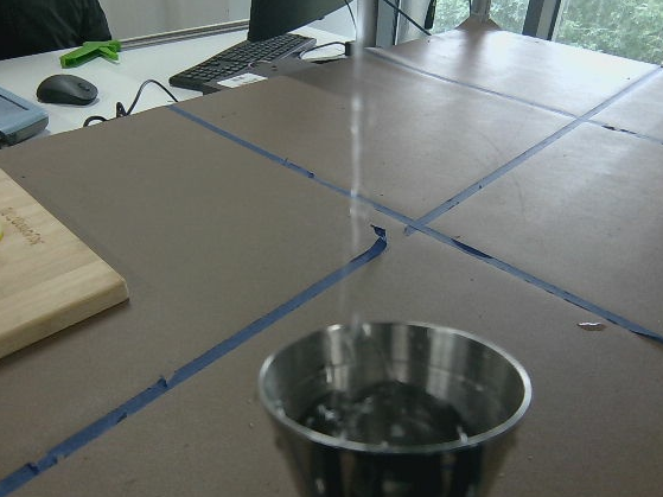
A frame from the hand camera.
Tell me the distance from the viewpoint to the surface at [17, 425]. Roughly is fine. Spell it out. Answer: thirty-one centimetres
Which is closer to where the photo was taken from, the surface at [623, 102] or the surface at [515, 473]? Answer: the surface at [515, 473]
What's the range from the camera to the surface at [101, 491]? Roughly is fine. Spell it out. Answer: twenty-eight centimetres
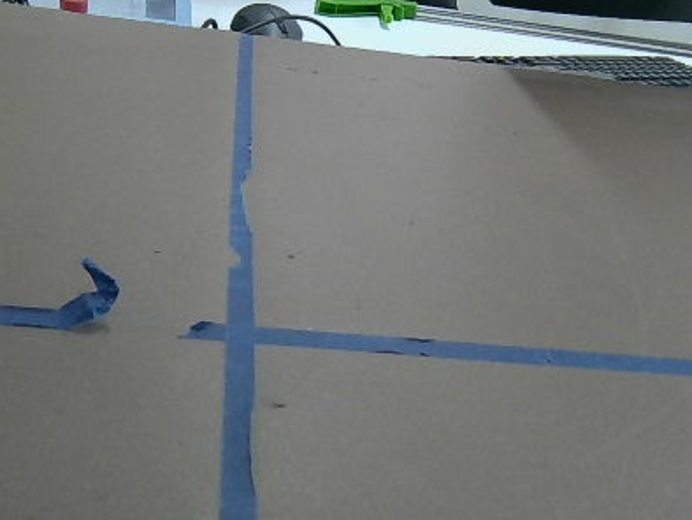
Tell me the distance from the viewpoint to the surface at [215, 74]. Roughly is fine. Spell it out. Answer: fifty-three centimetres
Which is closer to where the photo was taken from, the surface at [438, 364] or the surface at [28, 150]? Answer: the surface at [438, 364]
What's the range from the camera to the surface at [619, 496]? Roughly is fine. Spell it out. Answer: twenty-five centimetres
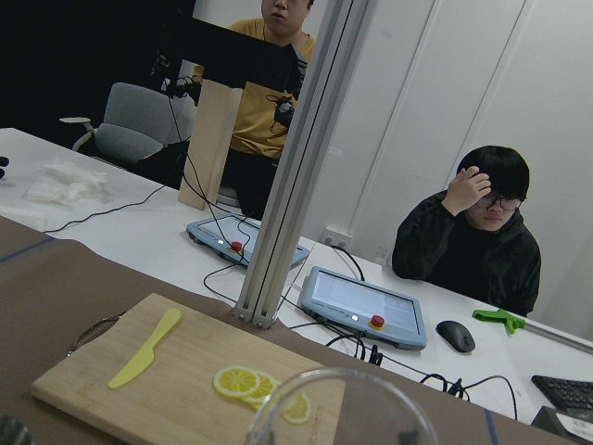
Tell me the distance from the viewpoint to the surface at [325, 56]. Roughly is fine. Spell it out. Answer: fifty-six centimetres
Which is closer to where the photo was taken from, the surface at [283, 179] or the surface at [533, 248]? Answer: the surface at [283, 179]
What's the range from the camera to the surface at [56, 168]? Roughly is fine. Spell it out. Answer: one hundred twenty-six centimetres
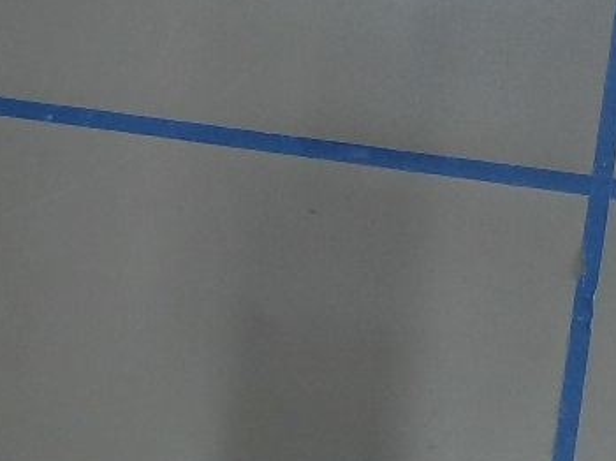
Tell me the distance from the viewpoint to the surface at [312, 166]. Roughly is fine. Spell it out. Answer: forty-two centimetres
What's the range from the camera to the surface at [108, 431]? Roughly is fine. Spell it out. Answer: forty-two centimetres
